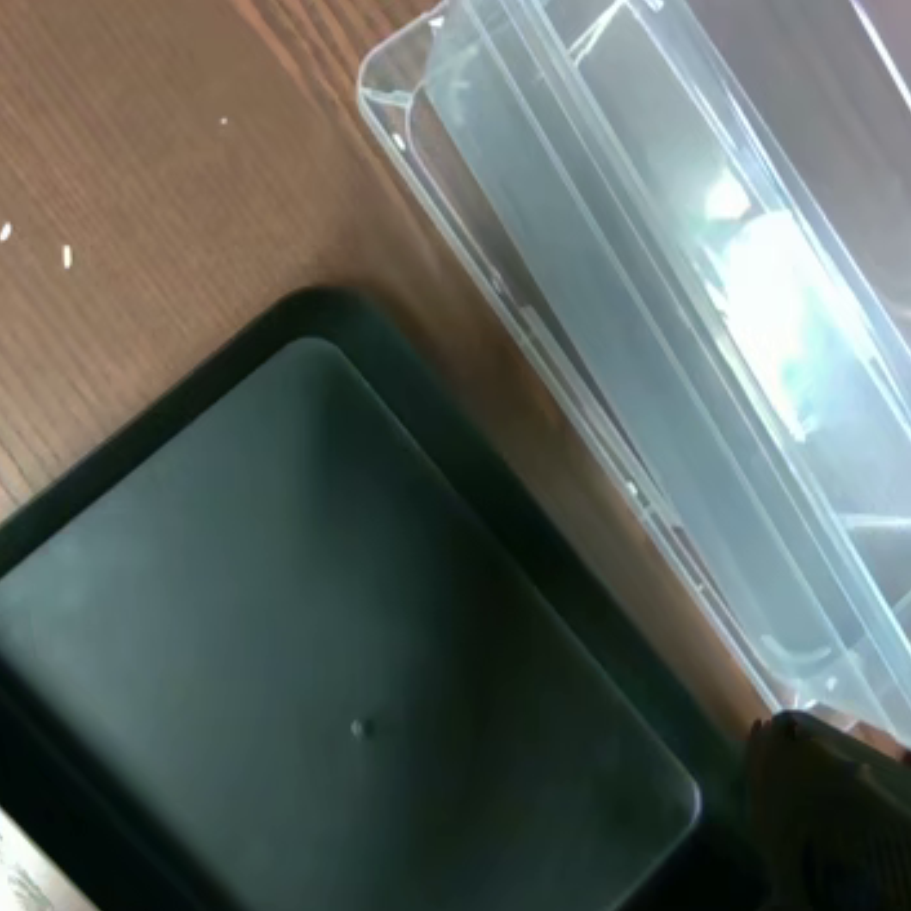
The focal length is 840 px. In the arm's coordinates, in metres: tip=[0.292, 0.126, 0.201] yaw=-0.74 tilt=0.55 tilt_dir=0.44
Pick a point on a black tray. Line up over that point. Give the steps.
Black tray: pixel (326, 705)
Spot straight below the gripper: (228, 588)
Error right in the image ≈ 0.036 m
Error up in the image ≈ -0.042 m
Image right, in the arm's axes = (cos(yaw), sin(yaw)) = (cos(-0.74), sin(-0.74)) = (0.738, -0.674)
Image up, in the arm's axes = (-sin(yaw), cos(yaw)) = (0.674, 0.738)
Move = error right × image right + error up × image up = 0.036 × (0.738, -0.674) + (-0.042) × (0.674, 0.738) = (-0.002, -0.055) m
New position = tip + move = (0.292, 0.126) + (-0.002, -0.055) = (0.290, 0.071) m
Length of the move = √((-0.002)² + (-0.055)²) = 0.055 m
Lined up before the move (within 0.02 m)? 0.055 ≥ 0.02, so no
